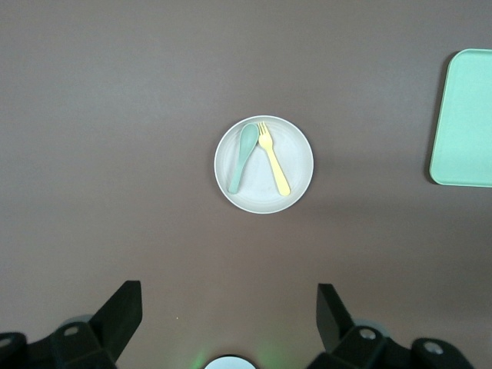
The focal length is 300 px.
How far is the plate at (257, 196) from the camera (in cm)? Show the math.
True span ≈ 20.0 cm
Edge pixels: (214, 164), (313, 164)
Span in pixels = 313 − 214 = 99 px
Distance from the camera = focal length × true span / span in pixels = 300 × 20.0 / 99 = 60.6 cm
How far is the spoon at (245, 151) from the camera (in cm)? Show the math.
True span ≈ 14.3 cm
Edge pixels: (235, 193), (252, 124)
Span in pixels = √((252 − 235)² + (193 − 124)²) = 71 px
Distance from the camera = focal length × true span / span in pixels = 300 × 14.3 / 71 = 60.4 cm
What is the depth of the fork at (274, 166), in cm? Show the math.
True span ≈ 15.8 cm
Edge pixels: (259, 123), (285, 195)
Span in pixels = √((285 − 259)² + (195 − 123)²) = 77 px
Distance from the camera = focal length × true span / span in pixels = 300 × 15.8 / 77 = 61.6 cm
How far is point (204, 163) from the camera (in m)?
0.628
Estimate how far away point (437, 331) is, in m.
0.700
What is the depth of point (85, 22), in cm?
57.0
